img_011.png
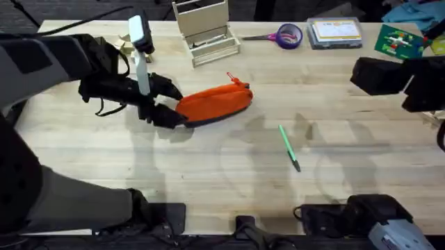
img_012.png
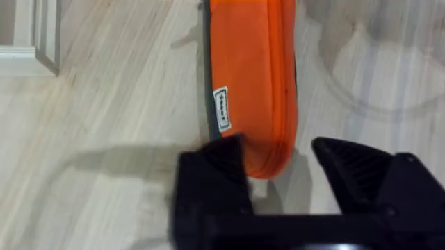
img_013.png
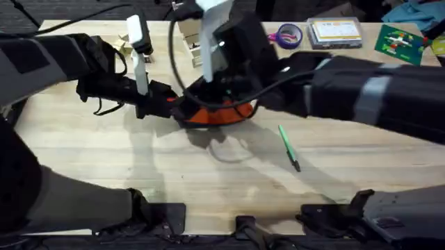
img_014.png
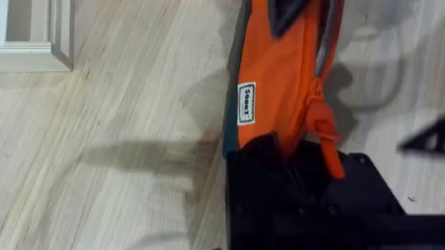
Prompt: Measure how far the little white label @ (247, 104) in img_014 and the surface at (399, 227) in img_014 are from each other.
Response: I'd say 126 mm.

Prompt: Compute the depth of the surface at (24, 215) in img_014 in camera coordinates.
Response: That's 226 mm.

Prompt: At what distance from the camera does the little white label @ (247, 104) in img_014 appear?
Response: It's 202 mm away.

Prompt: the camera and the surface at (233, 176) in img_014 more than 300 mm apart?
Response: nope

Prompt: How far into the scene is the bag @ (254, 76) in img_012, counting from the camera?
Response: 205 mm, roughly.

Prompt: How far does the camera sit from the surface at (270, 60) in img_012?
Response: About 198 mm.

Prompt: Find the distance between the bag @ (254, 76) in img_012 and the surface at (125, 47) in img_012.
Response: About 144 mm, straight-line.

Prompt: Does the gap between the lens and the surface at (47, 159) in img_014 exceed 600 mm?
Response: nope

